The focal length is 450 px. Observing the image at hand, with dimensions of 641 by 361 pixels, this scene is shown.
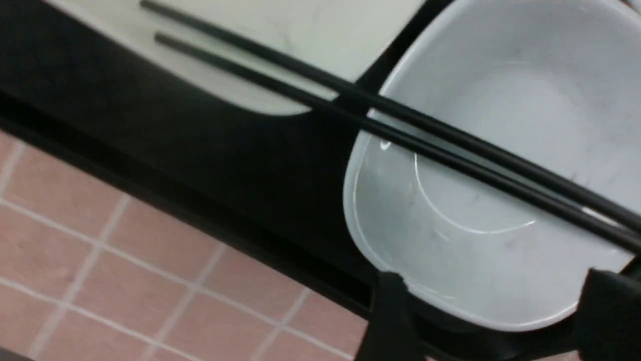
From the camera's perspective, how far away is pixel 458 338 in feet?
0.775

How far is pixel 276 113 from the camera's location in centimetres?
18.7

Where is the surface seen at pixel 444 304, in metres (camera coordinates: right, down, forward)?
(0.050, 0.050, 0.197)

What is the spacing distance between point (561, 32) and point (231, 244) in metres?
0.165

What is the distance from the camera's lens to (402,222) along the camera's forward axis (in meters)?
0.199

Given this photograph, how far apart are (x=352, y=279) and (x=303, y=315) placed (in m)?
0.035

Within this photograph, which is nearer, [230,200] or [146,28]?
[146,28]

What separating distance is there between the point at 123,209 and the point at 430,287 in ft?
0.462

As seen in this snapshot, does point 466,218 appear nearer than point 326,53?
No

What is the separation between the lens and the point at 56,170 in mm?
197

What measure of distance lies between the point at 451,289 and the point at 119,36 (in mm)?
172

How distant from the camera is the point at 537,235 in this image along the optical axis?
0.705 feet

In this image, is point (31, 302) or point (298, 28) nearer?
point (298, 28)

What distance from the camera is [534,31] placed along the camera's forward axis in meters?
0.181

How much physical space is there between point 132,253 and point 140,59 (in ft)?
0.292

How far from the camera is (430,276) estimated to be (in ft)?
0.655

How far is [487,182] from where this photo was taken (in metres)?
0.206

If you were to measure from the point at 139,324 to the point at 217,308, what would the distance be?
39 mm

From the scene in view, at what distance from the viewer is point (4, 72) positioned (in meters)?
0.180

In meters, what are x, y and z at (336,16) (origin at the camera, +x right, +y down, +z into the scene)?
(0.003, -0.067, 0.177)

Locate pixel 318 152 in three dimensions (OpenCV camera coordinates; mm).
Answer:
(-5, -16, 198)
